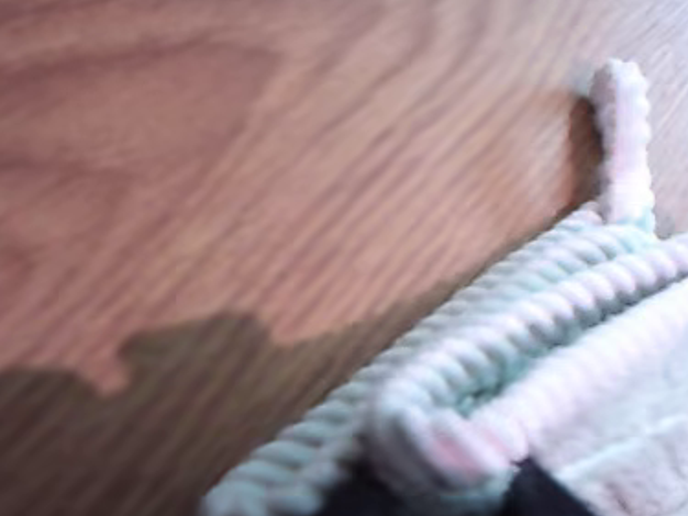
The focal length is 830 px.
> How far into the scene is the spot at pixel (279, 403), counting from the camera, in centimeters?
14.2 cm
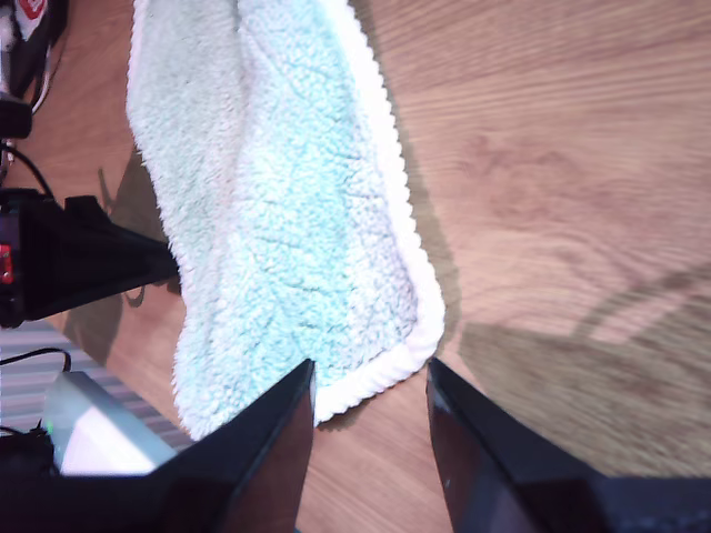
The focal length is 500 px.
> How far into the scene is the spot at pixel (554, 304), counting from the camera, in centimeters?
13.4 cm
